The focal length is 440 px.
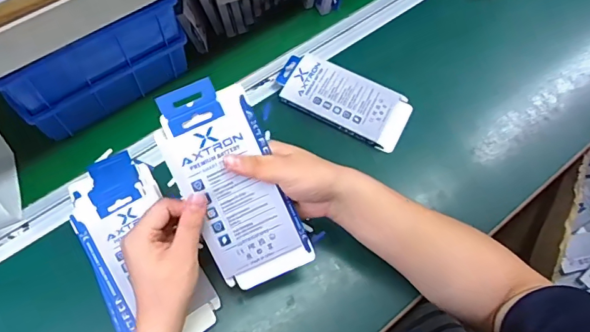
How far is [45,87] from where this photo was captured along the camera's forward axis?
43.8 centimetres

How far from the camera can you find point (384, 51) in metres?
0.702

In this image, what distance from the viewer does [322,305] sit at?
0.458m

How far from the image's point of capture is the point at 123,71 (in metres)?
0.493

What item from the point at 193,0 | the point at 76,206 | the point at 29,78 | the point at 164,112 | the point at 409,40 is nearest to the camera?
the point at 164,112

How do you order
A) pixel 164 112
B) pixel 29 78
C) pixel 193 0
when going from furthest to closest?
1. pixel 193 0
2. pixel 29 78
3. pixel 164 112

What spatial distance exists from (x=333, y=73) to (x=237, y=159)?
9.37 inches

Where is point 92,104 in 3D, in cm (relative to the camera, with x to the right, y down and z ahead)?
(-22.8, -7.0, 49.4)

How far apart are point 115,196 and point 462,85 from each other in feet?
1.803

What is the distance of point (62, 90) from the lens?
45.6 centimetres

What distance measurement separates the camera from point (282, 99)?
54.3 cm

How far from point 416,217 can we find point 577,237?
0.733 metres

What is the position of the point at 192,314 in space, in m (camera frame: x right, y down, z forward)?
(-0.100, 0.147, 0.430)

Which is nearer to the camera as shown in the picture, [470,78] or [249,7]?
[249,7]

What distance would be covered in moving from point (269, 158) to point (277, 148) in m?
0.019

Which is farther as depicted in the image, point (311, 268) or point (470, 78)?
point (470, 78)

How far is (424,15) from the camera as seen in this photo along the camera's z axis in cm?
68.4

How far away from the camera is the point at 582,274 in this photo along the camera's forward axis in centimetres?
91.3

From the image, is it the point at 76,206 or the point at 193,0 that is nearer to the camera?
the point at 76,206

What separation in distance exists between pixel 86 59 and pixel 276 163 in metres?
0.235

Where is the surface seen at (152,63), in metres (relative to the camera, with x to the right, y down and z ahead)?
(-0.167, -0.120, 0.510)

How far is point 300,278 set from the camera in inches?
18.53

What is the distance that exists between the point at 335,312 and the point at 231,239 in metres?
0.149
